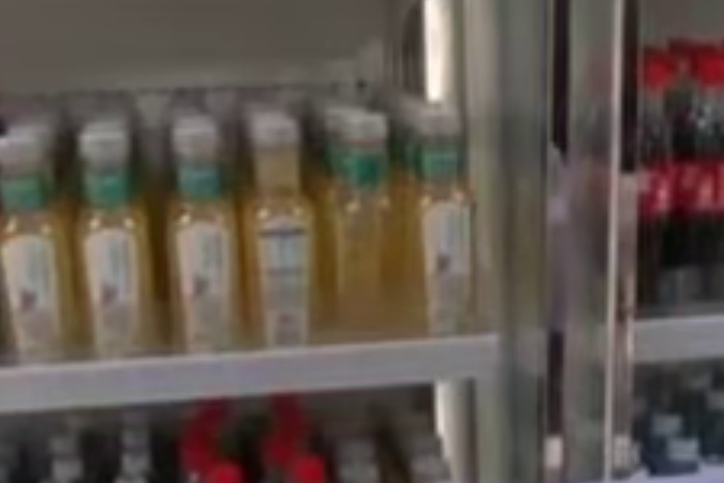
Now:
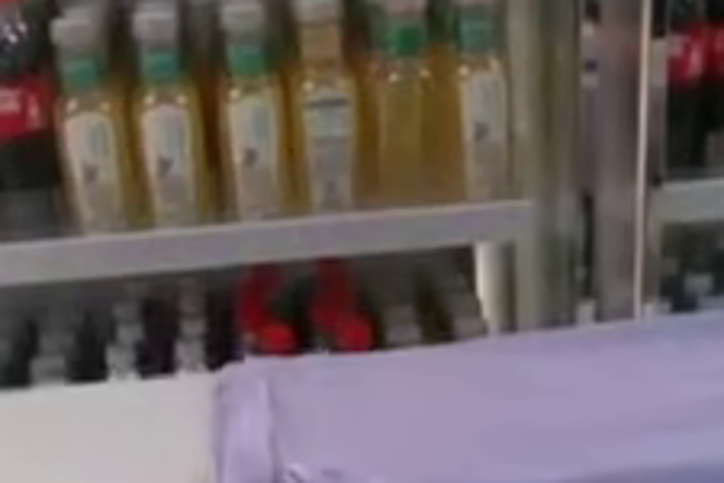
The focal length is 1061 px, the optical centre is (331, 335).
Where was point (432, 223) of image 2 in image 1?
[392, 359]
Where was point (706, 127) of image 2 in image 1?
[671, 263]
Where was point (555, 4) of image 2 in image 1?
[518, 137]
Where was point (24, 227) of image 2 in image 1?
out of view
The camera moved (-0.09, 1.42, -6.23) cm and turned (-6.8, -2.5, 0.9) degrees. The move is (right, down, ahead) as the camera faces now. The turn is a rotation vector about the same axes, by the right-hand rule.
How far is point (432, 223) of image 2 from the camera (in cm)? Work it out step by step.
In image 1: (392, 359)
Lens distortion: small
With the camera's turn undone = (392, 359) rotated by (6.8, 2.5, -0.9) degrees = (438, 231)
Parallax in y = 231 - 223 = 8 px, too small to triangulate
Depth ≈ 99.7 cm
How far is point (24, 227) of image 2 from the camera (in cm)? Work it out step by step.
In image 1: out of view, so can't triangulate
Depth ≈ 99.5 cm
